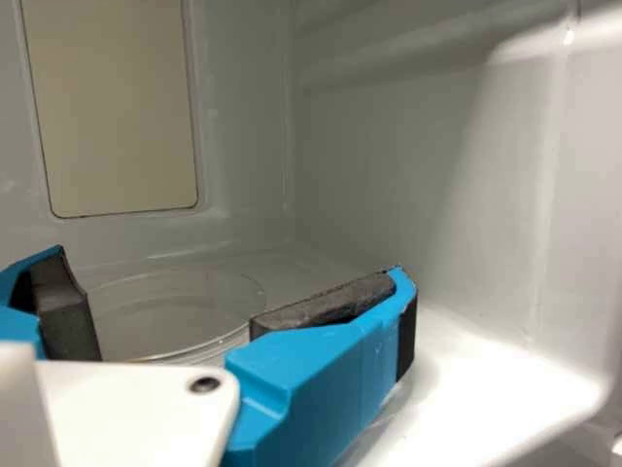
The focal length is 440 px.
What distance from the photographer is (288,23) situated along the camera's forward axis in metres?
0.24

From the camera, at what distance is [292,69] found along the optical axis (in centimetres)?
24.3
